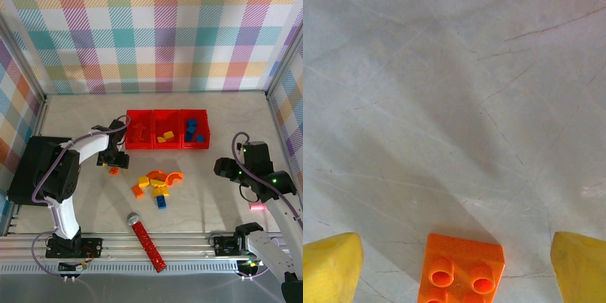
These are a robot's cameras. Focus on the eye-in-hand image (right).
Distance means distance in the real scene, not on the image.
Operator: how far away is the point at (542, 193) from the point at (601, 32)
Robot: 5.6 centimetres
Operator: Need depth of the point at (360, 81) from the camera.
Robot: 8.2 centimetres
Operator: Could you estimate how far the orange lego seen at (461, 268) is from the camera?
Robot: 9.6 centimetres
Operator: Give me the depth of the point at (464, 279).
Robot: 9.7 centimetres
